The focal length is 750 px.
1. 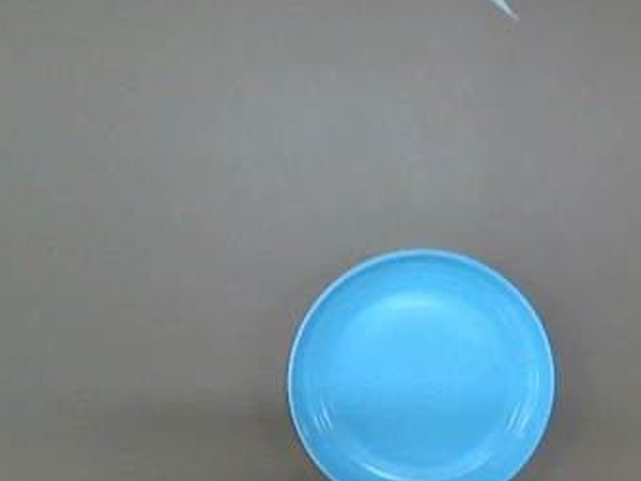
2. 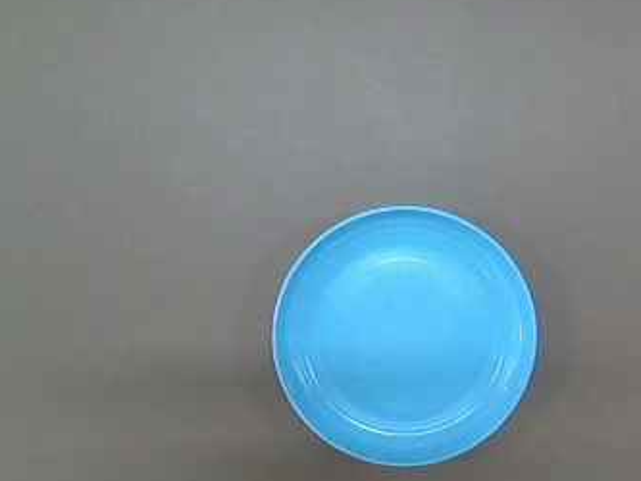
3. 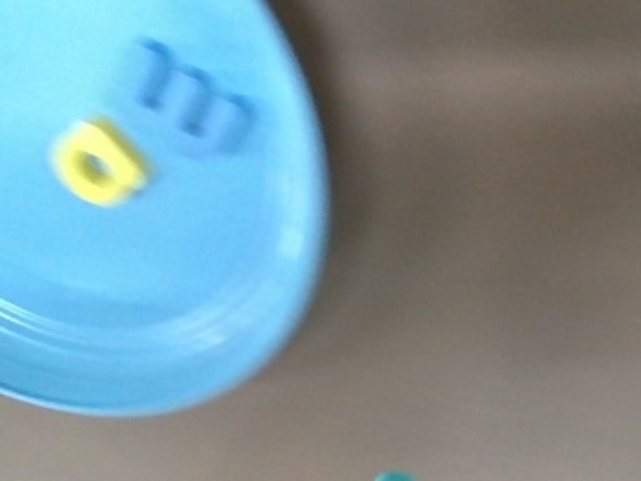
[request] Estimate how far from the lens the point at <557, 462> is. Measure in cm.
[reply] 27.6 centimeters.
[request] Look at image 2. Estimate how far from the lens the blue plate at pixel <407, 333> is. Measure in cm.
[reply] About 57.2 centimeters from the camera.
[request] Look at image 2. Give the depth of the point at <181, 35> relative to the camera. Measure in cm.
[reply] Its depth is about 57.9 centimeters.
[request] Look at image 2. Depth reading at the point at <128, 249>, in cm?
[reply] 58.9 centimeters, roughly.
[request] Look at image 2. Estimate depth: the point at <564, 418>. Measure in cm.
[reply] Close to 57.1 centimeters.
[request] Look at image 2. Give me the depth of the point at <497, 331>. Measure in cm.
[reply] About 56.3 centimeters from the camera.
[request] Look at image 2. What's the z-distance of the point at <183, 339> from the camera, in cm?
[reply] 58.9 centimeters, roughly.
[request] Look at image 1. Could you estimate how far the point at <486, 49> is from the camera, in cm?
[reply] Looks like 56.9 centimeters.
